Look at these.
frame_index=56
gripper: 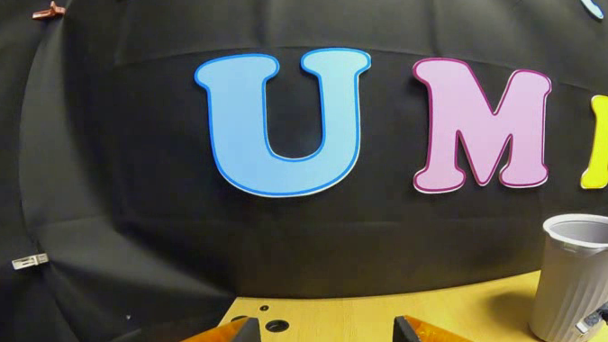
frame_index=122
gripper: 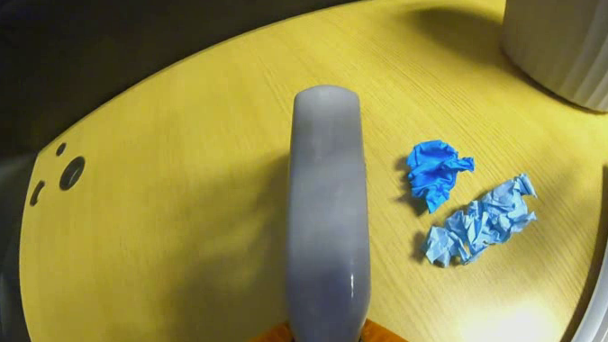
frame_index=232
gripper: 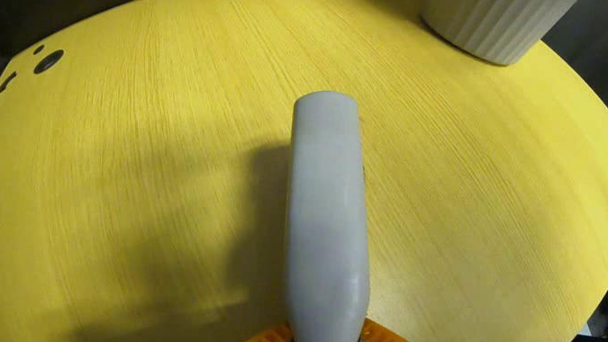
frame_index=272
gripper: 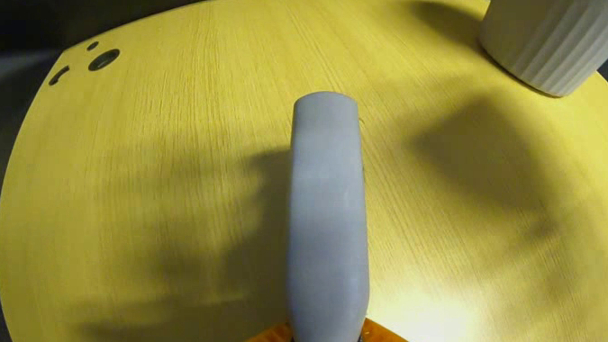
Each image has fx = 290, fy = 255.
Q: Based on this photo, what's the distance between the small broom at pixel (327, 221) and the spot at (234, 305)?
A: Approx. 4.2 inches.
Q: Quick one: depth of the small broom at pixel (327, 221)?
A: Approx. 4.4 inches.
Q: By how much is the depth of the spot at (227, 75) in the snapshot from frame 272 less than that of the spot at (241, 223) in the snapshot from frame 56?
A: 12.9 inches.
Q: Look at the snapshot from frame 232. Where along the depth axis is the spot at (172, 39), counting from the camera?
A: Approx. 9.9 inches.
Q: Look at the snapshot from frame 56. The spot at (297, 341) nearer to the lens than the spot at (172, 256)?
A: Yep.
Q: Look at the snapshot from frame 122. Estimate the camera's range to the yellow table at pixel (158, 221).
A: Approx. 8.7 inches.
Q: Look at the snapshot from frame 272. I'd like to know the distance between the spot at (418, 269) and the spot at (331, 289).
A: Approx. 4.1 inches.
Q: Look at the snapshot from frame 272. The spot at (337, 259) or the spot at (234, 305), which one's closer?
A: The spot at (337, 259).
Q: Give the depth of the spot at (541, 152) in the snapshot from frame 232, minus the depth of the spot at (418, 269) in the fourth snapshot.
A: 2.3 inches.
